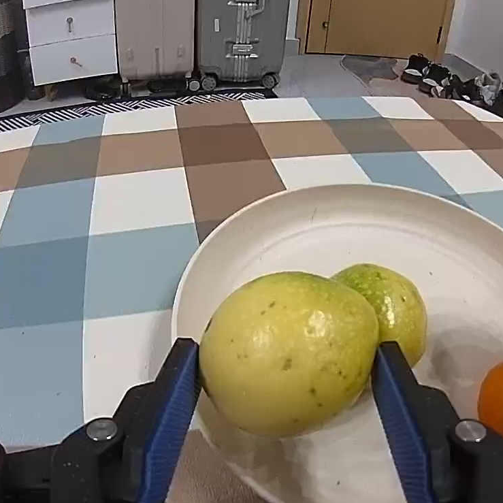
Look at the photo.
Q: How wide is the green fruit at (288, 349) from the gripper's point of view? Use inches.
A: 1.9
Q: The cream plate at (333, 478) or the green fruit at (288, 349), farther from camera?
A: cream plate
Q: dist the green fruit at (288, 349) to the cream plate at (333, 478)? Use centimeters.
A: 9.4
